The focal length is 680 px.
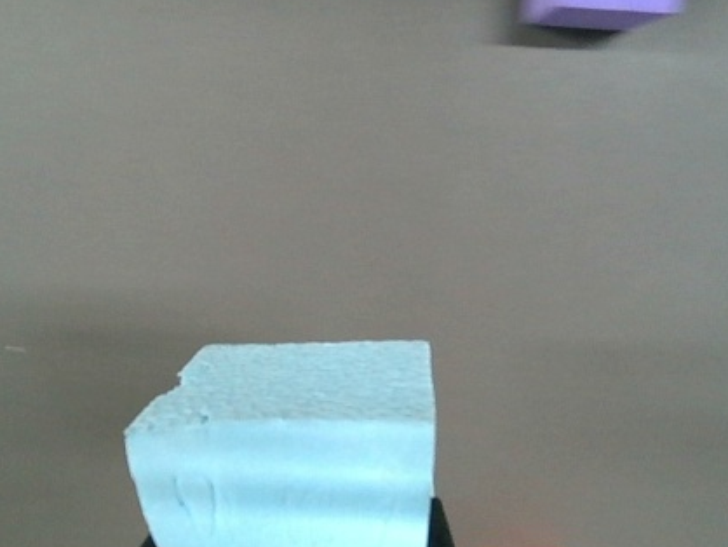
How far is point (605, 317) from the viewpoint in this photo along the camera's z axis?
0.447m

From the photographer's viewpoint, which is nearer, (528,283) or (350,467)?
(350,467)

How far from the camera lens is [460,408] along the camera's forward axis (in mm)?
457

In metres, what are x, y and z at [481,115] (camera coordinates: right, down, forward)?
(0.071, -0.096, 0.420)

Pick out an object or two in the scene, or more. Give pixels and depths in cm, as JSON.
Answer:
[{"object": "blue block", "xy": [288, 483], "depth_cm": 12.2}]

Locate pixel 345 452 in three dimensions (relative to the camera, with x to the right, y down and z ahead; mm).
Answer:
(-3, 32, 120)

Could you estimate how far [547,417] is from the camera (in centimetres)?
46.0

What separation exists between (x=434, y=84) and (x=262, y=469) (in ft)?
1.104

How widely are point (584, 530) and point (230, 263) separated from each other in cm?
31.1

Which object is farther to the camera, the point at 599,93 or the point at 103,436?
the point at 103,436

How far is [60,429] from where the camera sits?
0.452 meters

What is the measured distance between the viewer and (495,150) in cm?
42.5

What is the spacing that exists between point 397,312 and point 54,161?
23.8 cm

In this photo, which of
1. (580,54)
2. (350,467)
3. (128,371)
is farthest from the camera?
(128,371)

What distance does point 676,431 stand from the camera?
1.523 ft

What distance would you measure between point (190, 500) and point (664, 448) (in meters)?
0.426

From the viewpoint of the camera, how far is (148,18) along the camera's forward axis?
40.3 centimetres

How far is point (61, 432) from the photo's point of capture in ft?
1.484
